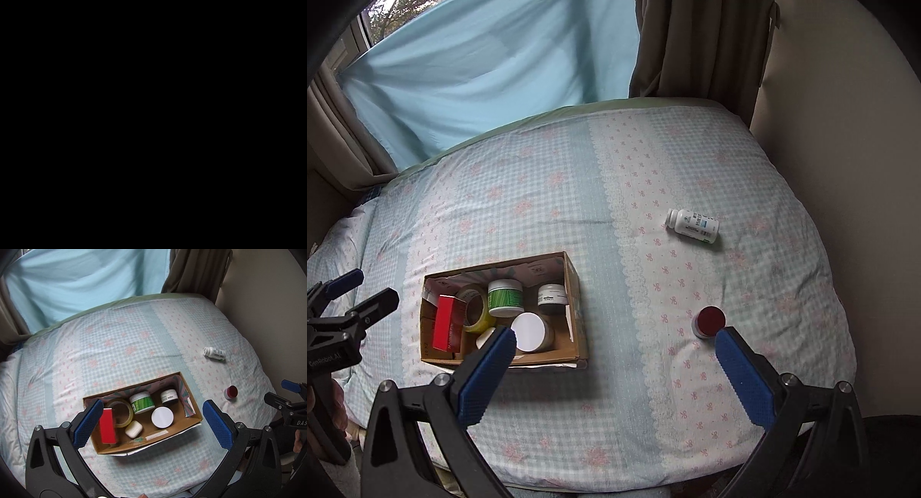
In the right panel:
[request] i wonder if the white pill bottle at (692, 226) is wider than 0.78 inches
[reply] yes
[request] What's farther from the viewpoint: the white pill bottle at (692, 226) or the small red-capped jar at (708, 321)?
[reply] white pill bottle
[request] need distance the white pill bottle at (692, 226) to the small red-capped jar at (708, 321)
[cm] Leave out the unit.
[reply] 18.1
